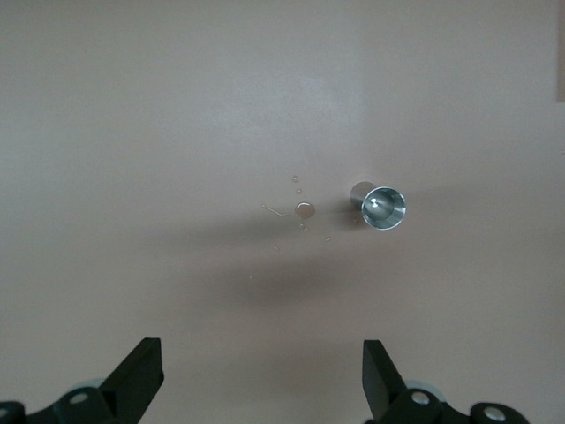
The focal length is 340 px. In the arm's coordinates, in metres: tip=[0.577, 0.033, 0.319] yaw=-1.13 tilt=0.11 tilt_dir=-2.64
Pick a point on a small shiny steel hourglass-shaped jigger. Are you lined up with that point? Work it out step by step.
Small shiny steel hourglass-shaped jigger: pixel (389, 205)
Spot straight below the gripper: (276, 215)
Offset right in the image ≈ 0.134 m
Offset up in the image ≈ 0.025 m
Image right, in the arm's axes = (cos(yaw), sin(yaw)) = (cos(-1.13), sin(-1.13)) = (0.427, -0.904)
Image up, in the arm's axes = (-sin(yaw), cos(yaw)) = (0.904, 0.427)
Move = offset right × image right + offset up × image up = 0.134 × (0.427, -0.904) + 0.025 × (0.904, 0.427) = (0.080, -0.110) m
Target = tip + move = (0.577, 0.033) + (0.080, -0.110) = (0.657, -0.077) m
Distance to move = √(0.080² + (-0.110)²) = 0.136 m
Lined up (within 0.02 m)? 0.136 ≥ 0.02, so no
